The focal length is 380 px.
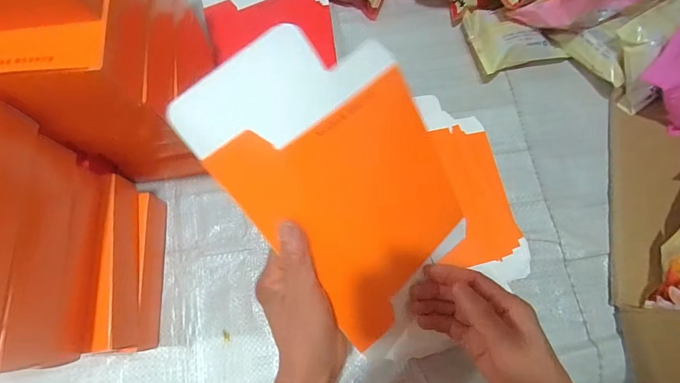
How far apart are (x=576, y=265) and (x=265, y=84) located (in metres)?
0.37

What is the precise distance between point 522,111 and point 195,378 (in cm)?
46.8

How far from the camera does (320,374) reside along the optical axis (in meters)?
0.25

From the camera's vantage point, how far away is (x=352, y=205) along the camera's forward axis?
0.887 ft

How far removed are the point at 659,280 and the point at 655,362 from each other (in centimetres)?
8.6

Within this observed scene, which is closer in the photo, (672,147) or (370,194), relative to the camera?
(370,194)

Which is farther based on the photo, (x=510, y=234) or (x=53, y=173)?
(x=510, y=234)

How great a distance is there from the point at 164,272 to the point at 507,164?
1.309 feet

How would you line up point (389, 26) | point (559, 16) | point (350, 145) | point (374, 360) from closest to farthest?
1. point (350, 145)
2. point (374, 360)
3. point (559, 16)
4. point (389, 26)

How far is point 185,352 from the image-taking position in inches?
14.93

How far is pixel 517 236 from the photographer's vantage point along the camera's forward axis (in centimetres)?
40.0

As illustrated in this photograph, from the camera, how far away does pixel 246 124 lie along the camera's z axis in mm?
241

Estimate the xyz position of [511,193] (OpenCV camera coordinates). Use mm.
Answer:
(192, 2, 425)

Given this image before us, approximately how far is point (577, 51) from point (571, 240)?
9.12 inches

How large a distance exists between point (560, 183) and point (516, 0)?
216 millimetres

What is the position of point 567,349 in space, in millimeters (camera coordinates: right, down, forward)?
(228, 159, 380)

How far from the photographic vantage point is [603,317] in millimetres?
386

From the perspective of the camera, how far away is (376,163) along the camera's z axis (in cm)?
26.7

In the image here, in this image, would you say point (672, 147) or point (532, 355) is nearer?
point (532, 355)

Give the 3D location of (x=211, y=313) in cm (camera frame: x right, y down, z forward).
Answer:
(-13.4, 12.7, 39.3)

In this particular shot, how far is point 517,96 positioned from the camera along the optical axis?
45.9 cm

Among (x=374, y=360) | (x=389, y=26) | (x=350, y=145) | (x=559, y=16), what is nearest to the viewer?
(x=350, y=145)

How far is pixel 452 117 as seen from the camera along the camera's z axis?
0.45m
